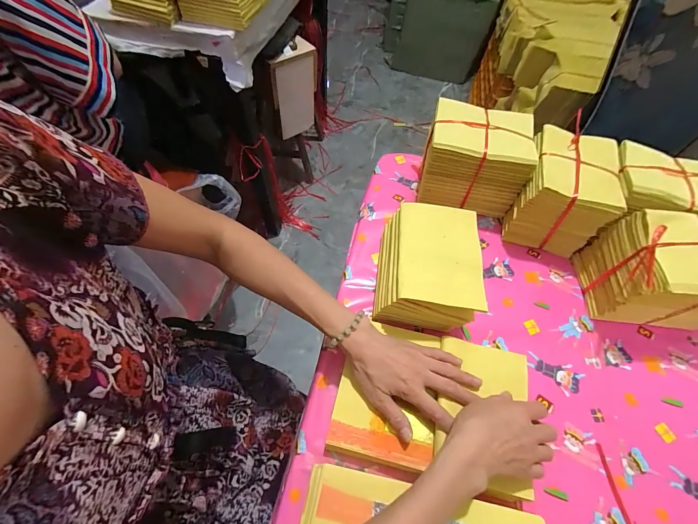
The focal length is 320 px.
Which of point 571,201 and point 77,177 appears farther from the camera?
point 571,201

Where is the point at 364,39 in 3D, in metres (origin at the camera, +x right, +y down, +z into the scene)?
(0.114, -1.586, 2.252)

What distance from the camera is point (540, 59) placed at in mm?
1234

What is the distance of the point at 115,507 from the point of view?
254 millimetres

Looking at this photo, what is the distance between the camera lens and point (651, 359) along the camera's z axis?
465 mm

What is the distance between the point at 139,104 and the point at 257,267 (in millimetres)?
1095

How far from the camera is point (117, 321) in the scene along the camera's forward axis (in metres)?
0.26

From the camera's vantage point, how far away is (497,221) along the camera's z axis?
582 mm

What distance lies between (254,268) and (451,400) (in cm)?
29.0

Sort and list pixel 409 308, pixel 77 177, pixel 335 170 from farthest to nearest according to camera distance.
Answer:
pixel 335 170 > pixel 409 308 > pixel 77 177

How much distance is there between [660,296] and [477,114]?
1.175 feet

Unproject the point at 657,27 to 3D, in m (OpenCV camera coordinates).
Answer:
(0.780, -0.593, 0.799)

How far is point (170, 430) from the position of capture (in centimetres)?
33.7

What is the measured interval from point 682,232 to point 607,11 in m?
1.61

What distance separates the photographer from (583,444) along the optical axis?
40.8 cm

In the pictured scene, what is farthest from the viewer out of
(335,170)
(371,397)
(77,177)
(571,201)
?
(335,170)

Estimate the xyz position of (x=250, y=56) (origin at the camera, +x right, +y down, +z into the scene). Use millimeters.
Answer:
(-287, -599, 922)

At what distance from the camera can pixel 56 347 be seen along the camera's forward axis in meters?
0.21

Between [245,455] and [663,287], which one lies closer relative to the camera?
[663,287]

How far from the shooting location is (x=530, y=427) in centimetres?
33.5

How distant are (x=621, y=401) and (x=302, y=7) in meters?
1.61

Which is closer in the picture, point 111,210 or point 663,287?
point 111,210

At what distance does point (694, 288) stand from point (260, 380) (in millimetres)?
638
